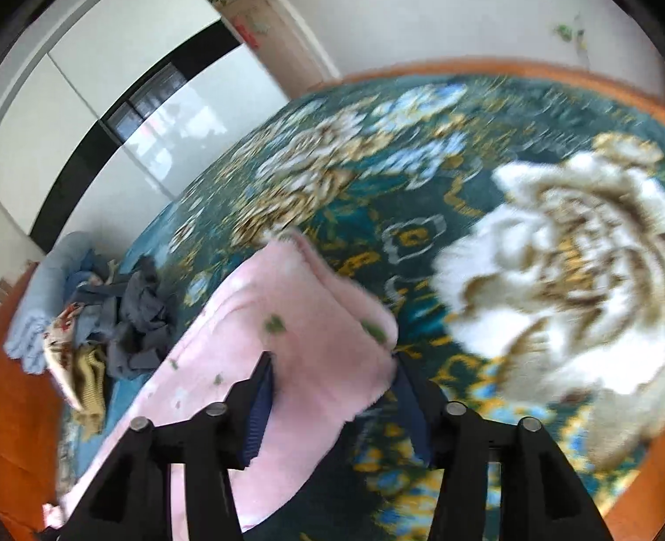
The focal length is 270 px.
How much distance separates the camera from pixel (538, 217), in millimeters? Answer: 157
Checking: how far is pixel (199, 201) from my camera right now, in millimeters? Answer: 824
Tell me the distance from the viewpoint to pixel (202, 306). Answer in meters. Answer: 0.345
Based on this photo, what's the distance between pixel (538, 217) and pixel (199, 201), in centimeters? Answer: 92.5
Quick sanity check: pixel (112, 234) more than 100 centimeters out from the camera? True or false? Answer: True.
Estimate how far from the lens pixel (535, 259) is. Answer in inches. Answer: 5.6
